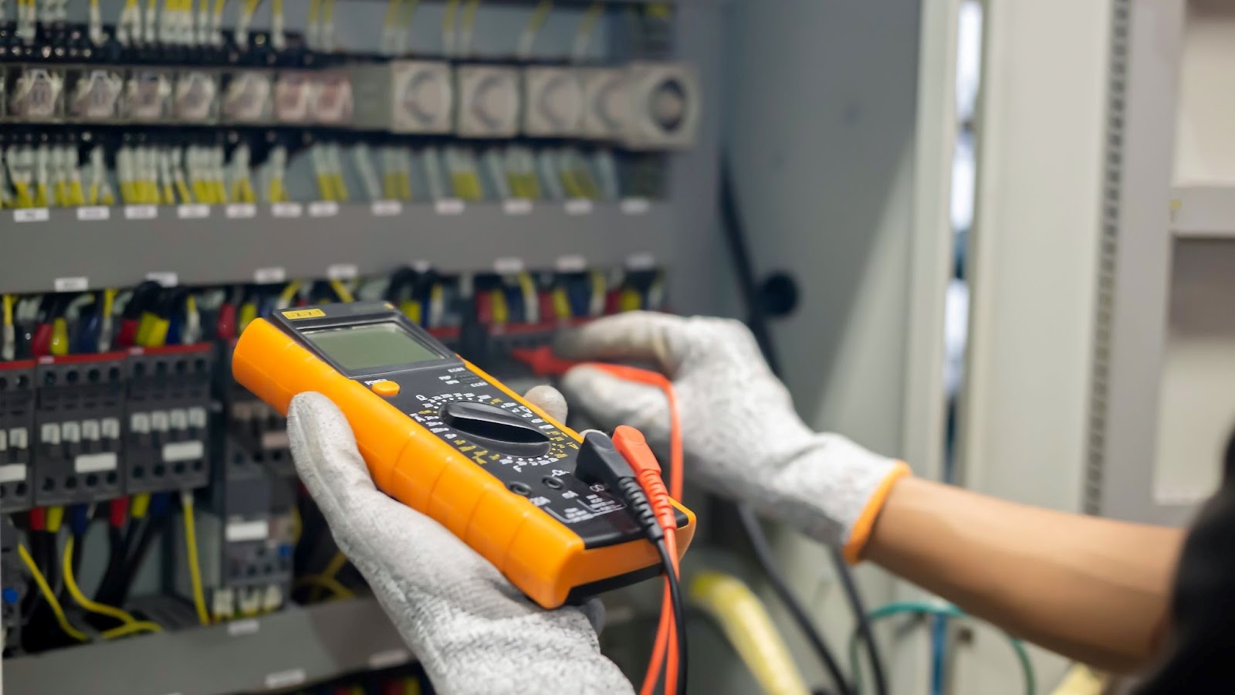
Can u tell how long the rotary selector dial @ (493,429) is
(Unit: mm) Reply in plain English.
Roughly 63mm at its longest.
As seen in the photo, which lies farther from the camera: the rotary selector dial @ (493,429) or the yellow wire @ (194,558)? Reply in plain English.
the yellow wire
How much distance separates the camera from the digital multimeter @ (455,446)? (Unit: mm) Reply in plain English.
That's 596mm.
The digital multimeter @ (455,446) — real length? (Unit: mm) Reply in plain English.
Probably 175mm.
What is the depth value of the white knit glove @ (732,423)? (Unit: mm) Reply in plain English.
It's about 785mm away.
